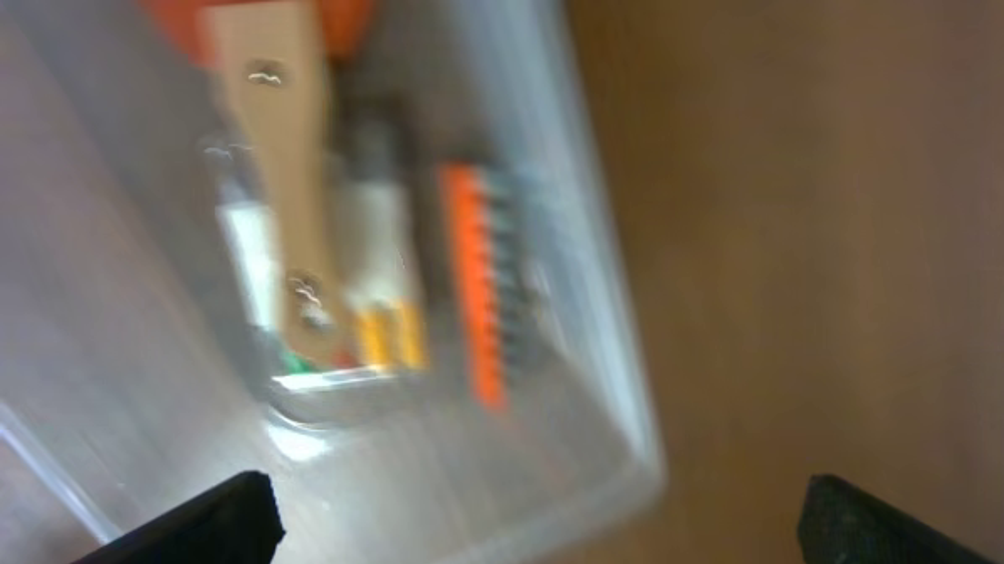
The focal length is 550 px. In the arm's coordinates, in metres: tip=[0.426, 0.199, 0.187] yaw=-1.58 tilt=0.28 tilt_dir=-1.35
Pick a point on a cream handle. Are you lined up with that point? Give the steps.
Cream handle: pixel (262, 36)
Going straight down, the gripper lands at: (430, 235)
Offset right in the picture ≈ -0.059 m
Offset up in the picture ≈ 0.085 m
Picture right, in the arm's axes = (cos(yaw), sin(yaw)) = (cos(-1.58), sin(-1.58)) = (-0.009, -1.000)
Picture up, in the arm's axes = (-sin(yaw), cos(yaw)) = (1.000, -0.009)
Move = offset right × picture right + offset up × picture up = -0.059 × (-0.009, -1.000) + 0.085 × (1.000, -0.009) = (0.086, 0.058) m
Target = tip + move = (0.426, 0.199) + (0.086, 0.058) = (0.512, 0.257) m
Length of the move = √(0.086² + 0.058²) = 0.104 m
Lined up (within 0.02 m)? 0.104 ≥ 0.02, so no
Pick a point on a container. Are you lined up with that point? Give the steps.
Container: pixel (434, 489)
Going straight down, the gripper lands at: (430, 235)
Offset right in the picture ≈ -0.008 m
Offset up in the picture ≈ -0.156 m
Picture right, in the arm's axes = (cos(yaw), sin(yaw)) = (cos(-1.58), sin(-1.58)) = (-0.009, -1.000)
Picture up, in the arm's axes = (-sin(yaw), cos(yaw)) = (1.000, -0.009)
Move = offset right × picture right + offset up × picture up = -0.008 × (-0.009, -1.000) + (-0.156) × (1.000, -0.009) = (-0.156, 0.009) m
Target = tip + move = (0.426, 0.199) + (-0.156, 0.009) = (0.270, 0.208) m
Length of the move = √((-0.156)² + 0.009²) = 0.156 m
Lined up (within 0.02 m)? 0.156 ≥ 0.02, so no
